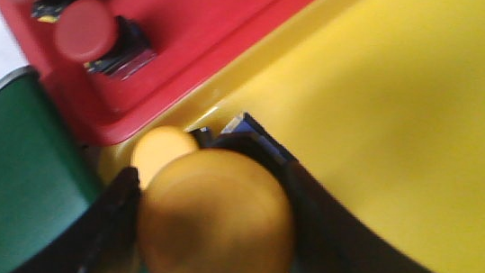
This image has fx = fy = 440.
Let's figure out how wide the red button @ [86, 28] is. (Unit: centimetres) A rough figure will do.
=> 4 cm
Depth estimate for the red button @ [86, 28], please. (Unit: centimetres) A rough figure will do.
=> 26 cm
